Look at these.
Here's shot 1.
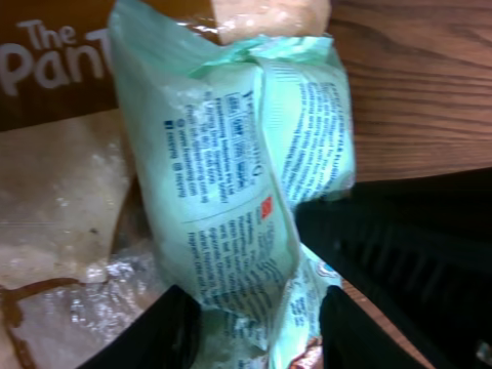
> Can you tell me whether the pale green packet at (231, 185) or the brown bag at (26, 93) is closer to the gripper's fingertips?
the pale green packet
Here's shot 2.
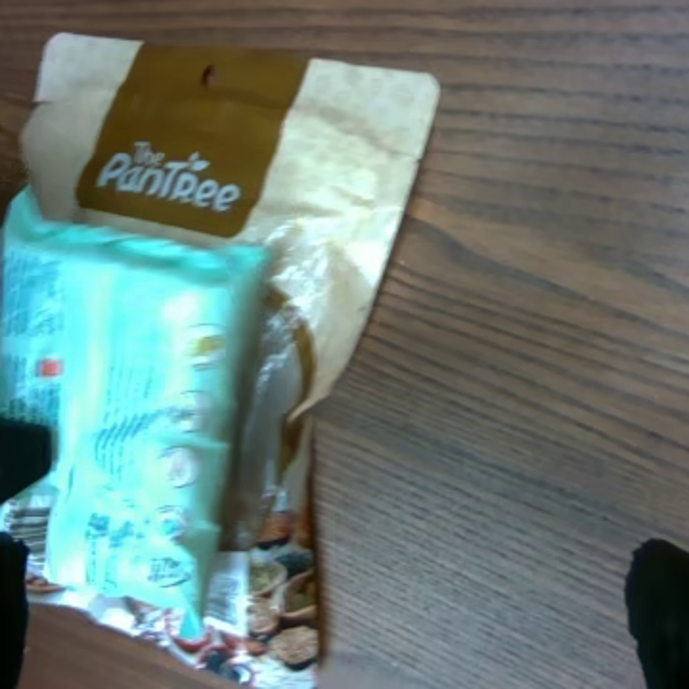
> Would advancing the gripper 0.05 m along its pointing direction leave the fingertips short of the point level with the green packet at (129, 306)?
yep
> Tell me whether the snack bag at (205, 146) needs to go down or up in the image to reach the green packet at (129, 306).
down
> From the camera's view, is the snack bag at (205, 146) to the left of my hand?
yep
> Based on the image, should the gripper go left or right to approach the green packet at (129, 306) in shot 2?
left
